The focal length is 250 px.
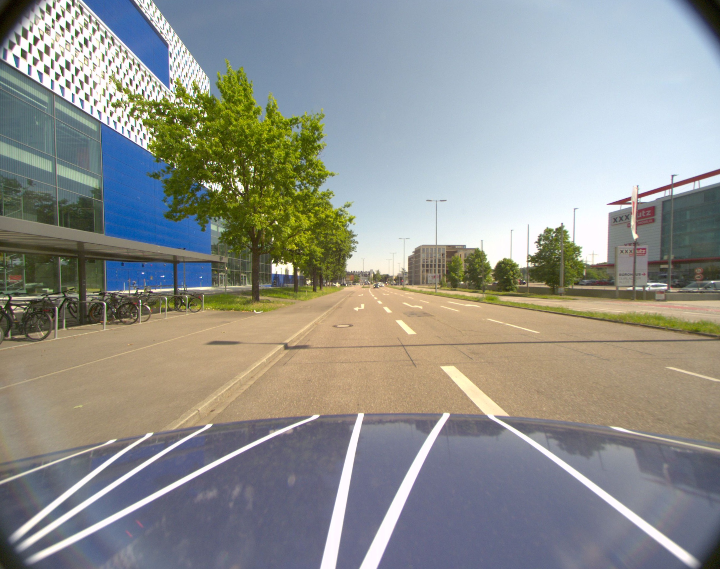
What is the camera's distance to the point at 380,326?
9.74 metres

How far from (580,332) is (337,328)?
793 centimetres

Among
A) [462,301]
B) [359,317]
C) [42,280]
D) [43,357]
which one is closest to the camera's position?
[43,357]

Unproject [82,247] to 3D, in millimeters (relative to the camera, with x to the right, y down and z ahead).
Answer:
(-6687, -944, 6056)

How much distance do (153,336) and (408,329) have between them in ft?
26.2

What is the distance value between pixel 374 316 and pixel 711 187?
337 ft

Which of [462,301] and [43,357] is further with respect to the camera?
[462,301]

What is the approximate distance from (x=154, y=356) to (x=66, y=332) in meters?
4.95

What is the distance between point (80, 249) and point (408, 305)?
15.9m

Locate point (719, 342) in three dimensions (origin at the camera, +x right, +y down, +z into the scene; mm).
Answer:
(8588, 1326, 6073)

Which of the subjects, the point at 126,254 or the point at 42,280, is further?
the point at 42,280

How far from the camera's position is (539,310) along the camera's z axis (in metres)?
12.5

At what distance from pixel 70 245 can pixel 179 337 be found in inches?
127

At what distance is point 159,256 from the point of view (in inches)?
332

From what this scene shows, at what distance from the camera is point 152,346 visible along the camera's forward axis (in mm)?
6447

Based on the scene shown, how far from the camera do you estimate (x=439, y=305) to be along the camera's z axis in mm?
17784

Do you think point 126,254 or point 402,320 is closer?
point 126,254

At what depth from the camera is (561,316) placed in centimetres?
1089

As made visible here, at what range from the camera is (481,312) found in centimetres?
1326

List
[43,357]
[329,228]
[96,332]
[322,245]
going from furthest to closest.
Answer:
1. [322,245]
2. [329,228]
3. [96,332]
4. [43,357]

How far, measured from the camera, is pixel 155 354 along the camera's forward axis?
5719mm

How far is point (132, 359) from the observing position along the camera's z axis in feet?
17.4

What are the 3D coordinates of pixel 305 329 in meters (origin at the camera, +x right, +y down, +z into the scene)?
(-2.03, 1.53, 9.09)
